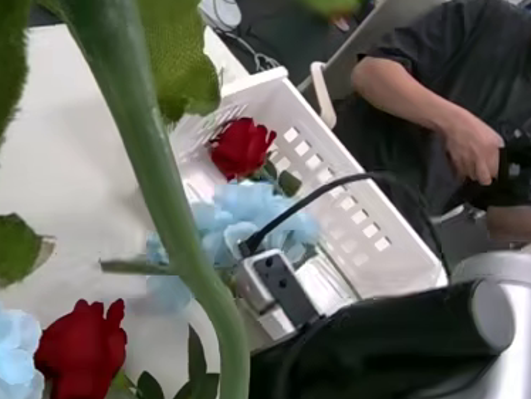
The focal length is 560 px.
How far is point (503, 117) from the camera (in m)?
1.01
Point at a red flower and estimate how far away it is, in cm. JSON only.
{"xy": [240, 148], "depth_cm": 70.6}
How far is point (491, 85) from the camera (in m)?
0.99
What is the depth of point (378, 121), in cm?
107.5
